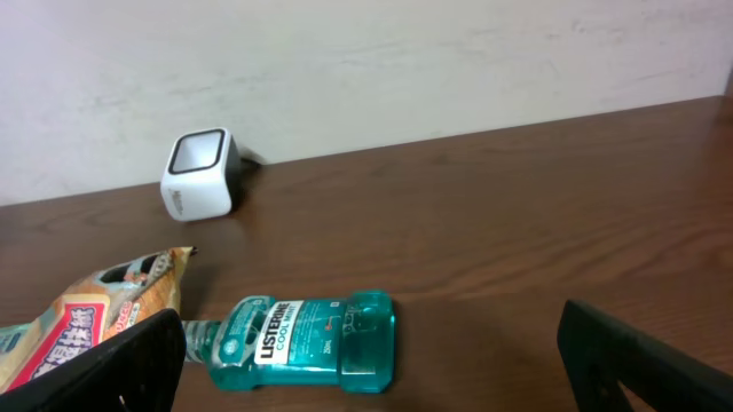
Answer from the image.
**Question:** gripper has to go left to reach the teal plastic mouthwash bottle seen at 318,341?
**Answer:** Yes

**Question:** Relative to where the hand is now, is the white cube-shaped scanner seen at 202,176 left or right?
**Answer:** To reach the white cube-shaped scanner seen at 202,176, the hand has to go left.

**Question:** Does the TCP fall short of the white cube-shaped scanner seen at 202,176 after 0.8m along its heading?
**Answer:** No

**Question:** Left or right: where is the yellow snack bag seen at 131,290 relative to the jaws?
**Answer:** For alignment with the yellow snack bag seen at 131,290, the direction of travel is left.

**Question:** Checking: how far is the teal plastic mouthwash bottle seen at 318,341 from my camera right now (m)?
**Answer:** The distance from the camera to the teal plastic mouthwash bottle seen at 318,341 is 0.251m.

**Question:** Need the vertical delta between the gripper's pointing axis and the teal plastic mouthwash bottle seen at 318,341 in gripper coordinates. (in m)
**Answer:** In the end effector frame, the vertical misalignment between the approach axis and the teal plastic mouthwash bottle seen at 318,341 is 0.118m down.

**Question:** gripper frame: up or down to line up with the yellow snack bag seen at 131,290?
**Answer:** For pointing at the yellow snack bag seen at 131,290, the required vertical shift in the tool frame is down.

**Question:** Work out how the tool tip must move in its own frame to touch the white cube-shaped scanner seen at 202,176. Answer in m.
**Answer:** In the end effector's own frame, reaching the white cube-shaped scanner seen at 202,176 takes a move of 0.207m left, 0.092m down and 0.368m forward.

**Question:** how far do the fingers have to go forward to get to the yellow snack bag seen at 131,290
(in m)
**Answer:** The fingertips would come level with the yellow snack bag seen at 131,290 after a forward move of 0.170m.

